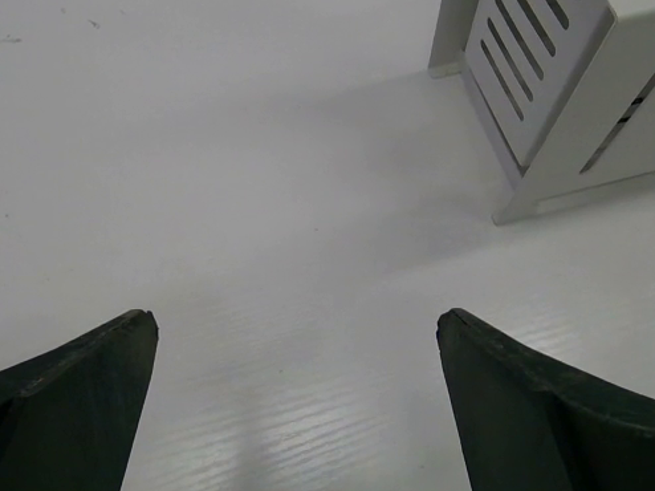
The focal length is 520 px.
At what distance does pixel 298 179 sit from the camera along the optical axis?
280 mm

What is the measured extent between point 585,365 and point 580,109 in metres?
0.116

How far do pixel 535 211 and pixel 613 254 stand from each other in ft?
0.139

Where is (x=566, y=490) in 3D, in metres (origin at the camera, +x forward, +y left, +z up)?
(0.075, -0.035, -0.036)

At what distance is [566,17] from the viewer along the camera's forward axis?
193 mm

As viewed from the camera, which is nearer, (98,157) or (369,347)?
(369,347)

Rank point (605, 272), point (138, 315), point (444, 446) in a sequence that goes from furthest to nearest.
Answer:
point (605, 272)
point (444, 446)
point (138, 315)

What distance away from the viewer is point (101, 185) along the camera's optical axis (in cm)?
28.2

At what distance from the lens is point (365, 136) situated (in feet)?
0.953

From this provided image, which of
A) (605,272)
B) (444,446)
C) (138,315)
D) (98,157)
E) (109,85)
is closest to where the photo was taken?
(138,315)

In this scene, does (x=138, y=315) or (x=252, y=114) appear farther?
(x=252, y=114)

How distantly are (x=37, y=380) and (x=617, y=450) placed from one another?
9.3 cm

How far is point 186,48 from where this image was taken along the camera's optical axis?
0.322 m

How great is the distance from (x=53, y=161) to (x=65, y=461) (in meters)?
0.237

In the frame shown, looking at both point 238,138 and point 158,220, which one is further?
point 238,138

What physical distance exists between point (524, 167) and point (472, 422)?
0.570 feet

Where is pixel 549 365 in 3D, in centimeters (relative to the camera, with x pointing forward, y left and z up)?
(9.8, -4.2, -2.3)

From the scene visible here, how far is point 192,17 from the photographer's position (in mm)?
333

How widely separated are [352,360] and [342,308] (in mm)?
25

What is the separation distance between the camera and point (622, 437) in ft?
0.202

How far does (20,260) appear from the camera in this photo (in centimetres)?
26.4

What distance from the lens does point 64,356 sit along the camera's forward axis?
104 mm

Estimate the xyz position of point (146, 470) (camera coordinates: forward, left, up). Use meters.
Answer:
(0.220, 0.079, -0.098)
